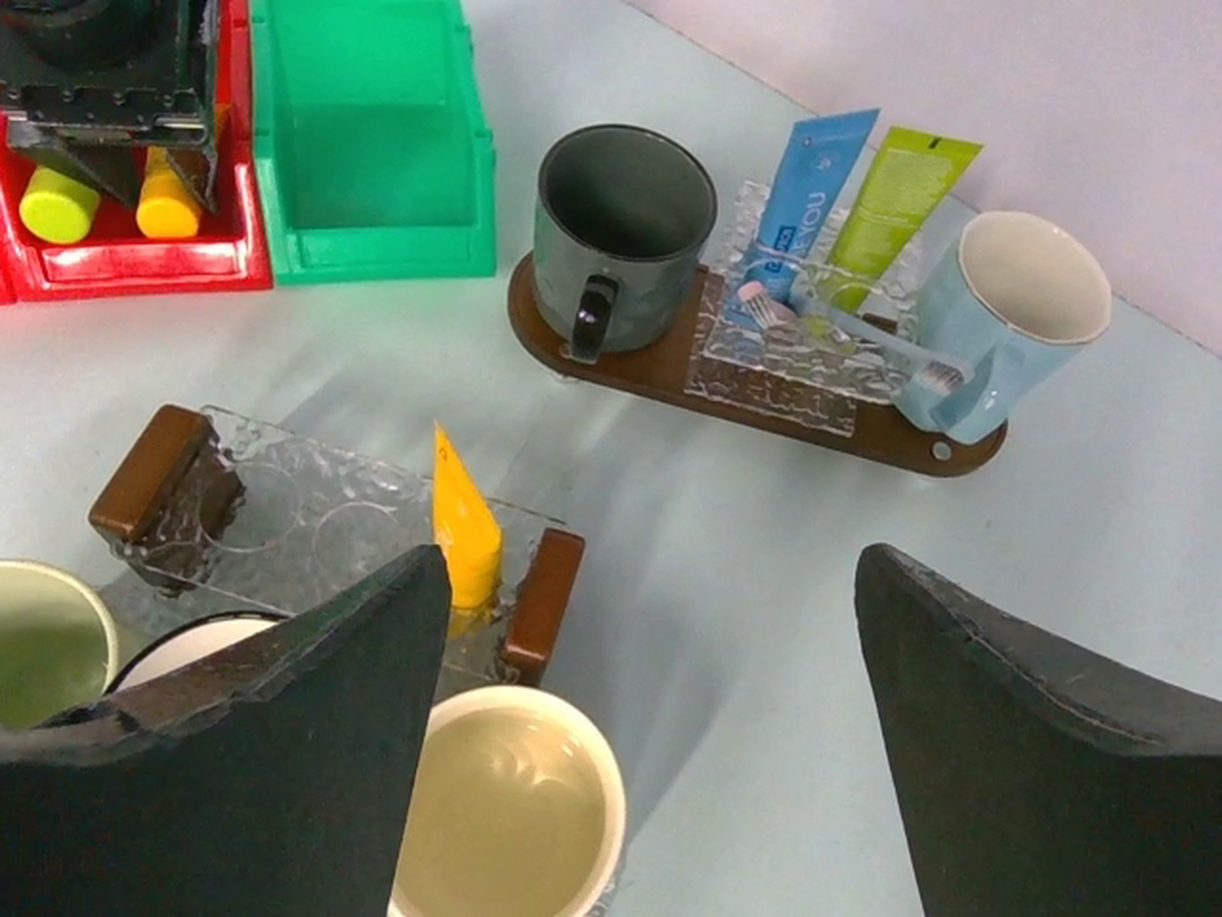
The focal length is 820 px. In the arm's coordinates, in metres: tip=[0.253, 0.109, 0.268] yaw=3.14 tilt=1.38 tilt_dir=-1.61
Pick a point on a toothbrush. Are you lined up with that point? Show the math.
Toothbrush: at (946, 373)
Going straight down, the gripper lands at: (576, 731)
Offset right in the picture ≈ 0.173 m
Offset up in the picture ≈ 0.170 m
Picture right, in the arm's axes = (cos(yaw), sin(yaw)) = (cos(3.14), sin(3.14)) = (-1.000, 0.002)
Picture up, in the arm's axes = (-sin(yaw), cos(yaw)) = (-0.002, -1.000)
Move = offset right × picture right + offset up × picture up = 0.173 × (-1.000, 0.002) + 0.170 × (-0.002, -1.000) = (-0.173, -0.170) m
New position = tip + move = (0.253, 0.109) + (-0.173, -0.170) = (0.080, -0.061) m
Distance to move = √((-0.173)² + (-0.170)²) = 0.243 m
Lined up (within 0.02 m)? 0.243 ≥ 0.02, so no
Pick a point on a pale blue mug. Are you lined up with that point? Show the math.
Pale blue mug: at (1030, 304)
Going straight down, the gripper lands at: (576, 731)
Offset right in the picture ≈ 0.225 m
Offset up in the picture ≈ 0.215 m
Picture right, in the arm's axes = (cos(yaw), sin(yaw)) = (cos(3.14), sin(3.14)) = (-1.000, 0.002)
Picture up, in the arm's axes = (-sin(yaw), cos(yaw)) = (-0.002, -1.000)
Move = offset right × picture right + offset up × picture up = 0.225 × (-1.000, 0.002) + 0.215 × (-0.002, -1.000) = (-0.225, -0.215) m
New position = tip + move = (0.253, 0.109) + (-0.225, -0.215) = (0.028, -0.106) m
Distance to move = √((-0.225)² + (-0.215)²) = 0.311 m
Lined up (within 0.02 m)? 0.311 ≥ 0.02, so no
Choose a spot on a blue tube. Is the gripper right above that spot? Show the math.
Blue tube: at (827, 138)
Going straight down, the gripper lands at: (576, 731)
Offset right in the picture ≈ 0.097 m
Offset up in the picture ≈ 0.242 m
Picture right, in the arm's axes = (cos(yaw), sin(yaw)) = (cos(3.14), sin(3.14)) = (-1.000, 0.002)
Picture up, in the arm's axes = (-sin(yaw), cos(yaw)) = (-0.002, -1.000)
Move = offset right × picture right + offset up × picture up = 0.097 × (-1.000, 0.002) + 0.242 × (-0.002, -1.000) = (-0.097, -0.242) m
New position = tip + move = (0.253, 0.109) + (-0.097, -0.242) = (0.156, -0.133) m
Distance to move = √((-0.097)² + (-0.242)²) = 0.261 m
Lined up (within 0.02 m)? 0.261 ≥ 0.02, so no
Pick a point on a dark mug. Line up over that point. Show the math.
Dark mug: at (625, 218)
Going straight down, the gripper lands at: (576, 731)
Offset right in the picture ≈ 0.019 m
Offset up in the picture ≈ 0.282 m
Picture right, in the arm's axes = (cos(yaw), sin(yaw)) = (cos(3.14), sin(3.14)) = (-1.000, 0.002)
Picture up, in the arm's axes = (-sin(yaw), cos(yaw)) = (-0.002, -1.000)
Move = offset right × picture right + offset up × picture up = 0.019 × (-1.000, 0.002) + 0.282 × (-0.002, -1.000) = (-0.020, -0.282) m
New position = tip + move = (0.253, 0.109) + (-0.020, -0.282) = (0.233, -0.173) m
Distance to move = √((-0.020)² + (-0.282)²) = 0.283 m
Already lined up (within 0.02 m)? 0.283 ≥ 0.02, so no
